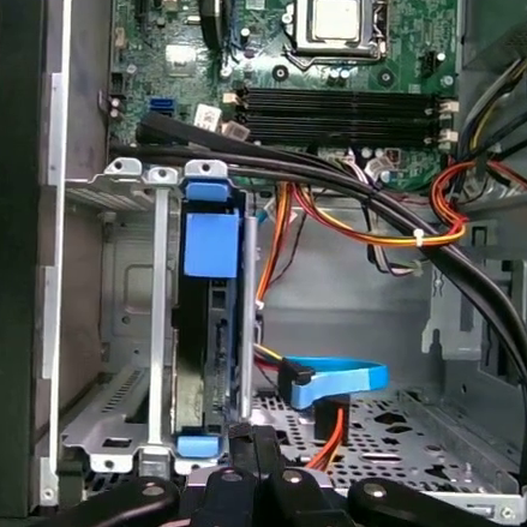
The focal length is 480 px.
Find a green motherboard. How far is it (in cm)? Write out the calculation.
Position in the image: (165, 61)
Edge pixels: (113, 52), (456, 52)
Apparent size = 456 − 113 = 343 px
Real size ≈ 24.5 cm
Distance = focal length × real size / apparent size = 480 × 24.5 / 343 = 34.3 cm
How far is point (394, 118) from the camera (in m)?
0.33
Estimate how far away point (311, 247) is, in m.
0.35
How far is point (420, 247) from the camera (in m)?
0.26
